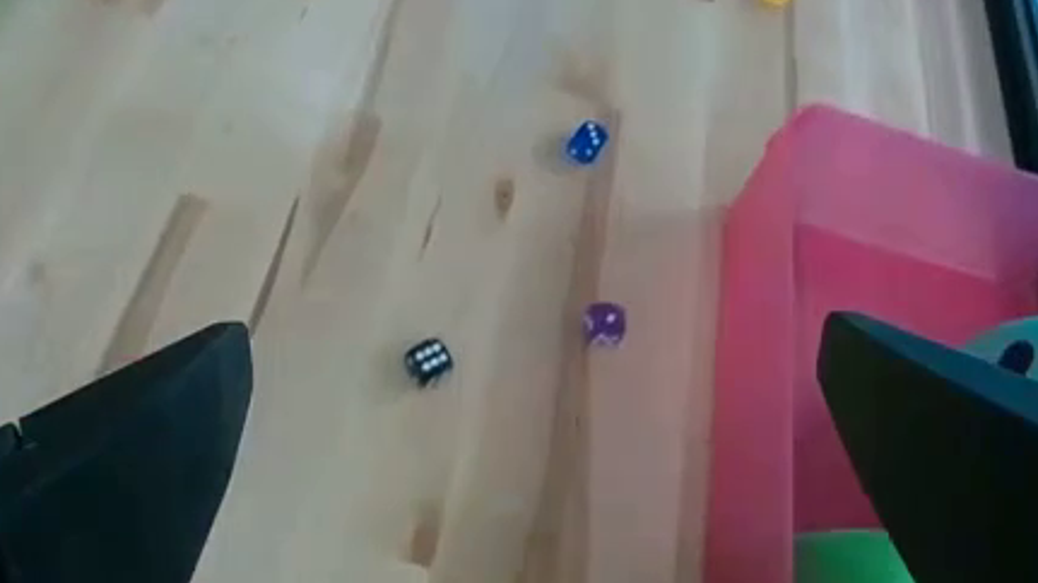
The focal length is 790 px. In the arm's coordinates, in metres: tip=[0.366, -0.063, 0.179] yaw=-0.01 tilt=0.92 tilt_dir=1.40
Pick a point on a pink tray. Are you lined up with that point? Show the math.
Pink tray: at (894, 230)
Where the gripper would land if lowered straight down: (401, 568)
Gap right in the picture ≈ 0.224 m
Gap up in the picture ≈ 0.152 m
Picture right, in the arm's axes = (cos(yaw), sin(yaw)) = (cos(-0.01), sin(-0.01)) = (1.000, -0.010)
Picture up, in the arm's axes = (-sin(yaw), cos(yaw)) = (0.010, 1.000)
Move = gap right · picture right + gap up · picture up = 0.224 · (1.000, -0.010) + 0.152 · (0.010, 1.000) = (0.226, 0.150) m
Target = tip + move = (0.366, -0.063) + (0.226, 0.150) = (0.592, 0.087) m
Length of the move = √(0.226² + 0.150²) = 0.271 m
Lined up (within 0.02 m)? 0.271 ≥ 0.02, so no
